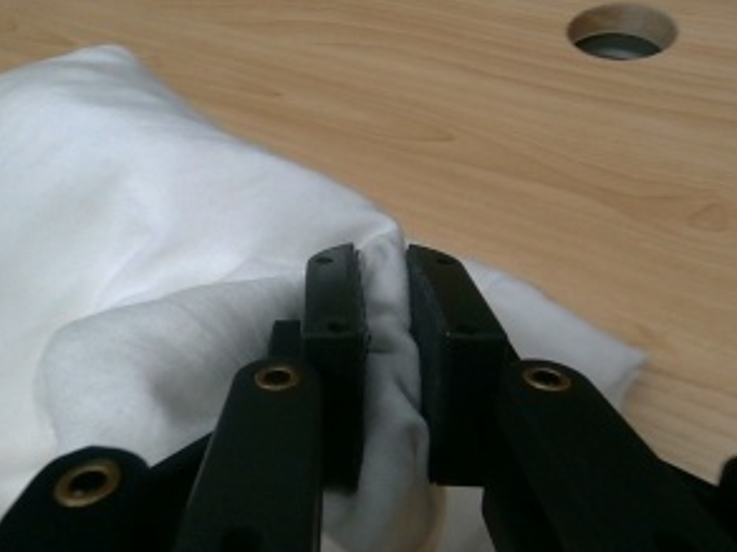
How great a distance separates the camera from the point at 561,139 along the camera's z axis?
244 mm

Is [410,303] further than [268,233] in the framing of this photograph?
No

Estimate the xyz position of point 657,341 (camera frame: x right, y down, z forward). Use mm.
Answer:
(92, 21, 183)

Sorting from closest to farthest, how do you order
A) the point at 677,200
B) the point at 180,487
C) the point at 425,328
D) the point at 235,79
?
the point at 180,487
the point at 425,328
the point at 677,200
the point at 235,79

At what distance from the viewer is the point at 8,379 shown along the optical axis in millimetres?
191

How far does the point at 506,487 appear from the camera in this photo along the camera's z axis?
2.70 inches

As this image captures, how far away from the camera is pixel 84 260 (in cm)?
19.2

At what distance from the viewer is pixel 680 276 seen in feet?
0.65

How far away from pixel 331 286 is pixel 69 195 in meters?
0.16

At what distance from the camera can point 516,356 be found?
0.08 meters

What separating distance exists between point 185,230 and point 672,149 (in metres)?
0.20

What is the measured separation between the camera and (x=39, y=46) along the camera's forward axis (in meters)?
0.37

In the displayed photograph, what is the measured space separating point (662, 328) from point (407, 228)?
0.10 metres

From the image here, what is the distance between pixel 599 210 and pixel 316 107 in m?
0.14

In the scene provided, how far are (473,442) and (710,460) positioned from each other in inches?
4.51

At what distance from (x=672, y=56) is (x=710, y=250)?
11.6 cm

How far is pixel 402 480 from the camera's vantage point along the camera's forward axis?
84mm

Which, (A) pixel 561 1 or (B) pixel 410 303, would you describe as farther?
(A) pixel 561 1

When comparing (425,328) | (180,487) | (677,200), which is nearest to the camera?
(180,487)

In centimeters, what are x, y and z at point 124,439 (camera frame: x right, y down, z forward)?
(-4.2, 2.9, 9.2)

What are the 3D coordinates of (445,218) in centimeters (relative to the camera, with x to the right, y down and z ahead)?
(3.1, -2.4, 22.5)

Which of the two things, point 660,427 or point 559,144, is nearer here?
point 660,427

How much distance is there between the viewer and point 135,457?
0.191 ft
